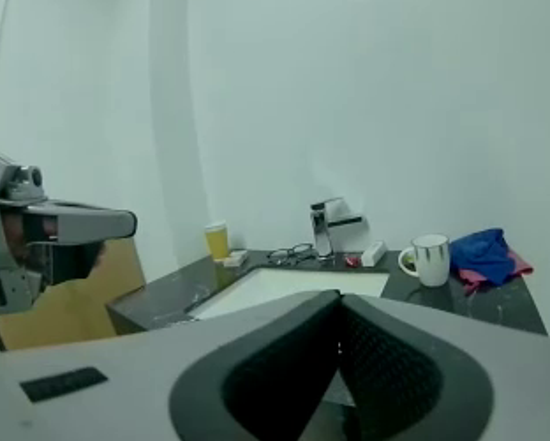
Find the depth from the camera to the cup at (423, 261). 46.5 centimetres.
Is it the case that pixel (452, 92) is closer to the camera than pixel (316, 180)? Yes.
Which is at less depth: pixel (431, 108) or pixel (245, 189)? Pixel (431, 108).
